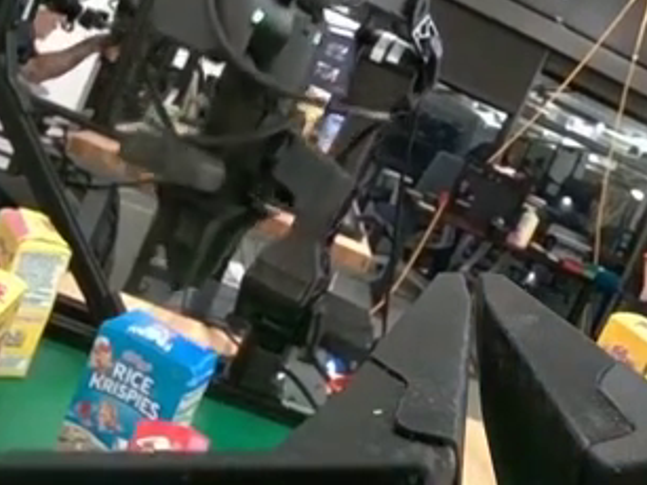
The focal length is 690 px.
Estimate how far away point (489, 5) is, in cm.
457.4
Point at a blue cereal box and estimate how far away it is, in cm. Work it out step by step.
Position in the image: (150, 367)
Endpoints: (84, 372), (192, 415)
Span in pixels = √((192 − 84)² + (415 − 372)²) = 116 px
Actual span ≈ 8.0 cm
Depth = focal length × actual span / span in pixels = 690 × 8.0 / 116 = 47.6 cm
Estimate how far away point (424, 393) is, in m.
0.068
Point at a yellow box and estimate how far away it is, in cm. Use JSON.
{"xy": [28, 249], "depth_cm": 54.3}
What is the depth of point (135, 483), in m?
0.035
